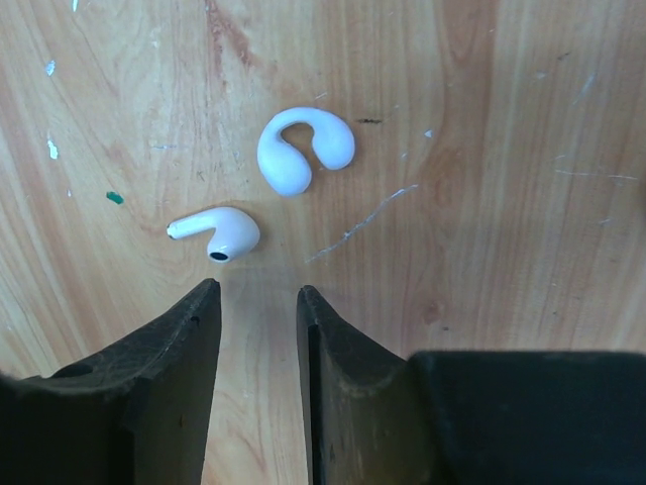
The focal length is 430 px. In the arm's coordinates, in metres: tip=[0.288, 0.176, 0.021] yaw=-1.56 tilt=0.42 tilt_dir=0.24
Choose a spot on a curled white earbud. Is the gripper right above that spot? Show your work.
Curled white earbud: pixel (235, 237)
Where the gripper would land: (260, 280)
Error right in the image ~ -0.006 m
Error up in the image ~ 0.022 m
Image right, in the arm's axes = (cos(yaw), sin(yaw)) = (cos(-1.56), sin(-1.56)) = (0.011, -1.000)
Image up, in the arm's axes = (-sin(yaw), cos(yaw)) = (1.000, 0.011)
Move = error right * image right + error up * image up = -0.006 * (0.011, -1.000) + 0.022 * (1.000, 0.011) = (0.022, 0.006) m
New position = tip + move = (0.288, 0.176) + (0.022, 0.006) = (0.310, 0.182) m
Distance to move = sqrt(0.022**2 + 0.006**2) = 0.023 m
Lined up (within 0.02 m)? 0.023 >= 0.02, so no
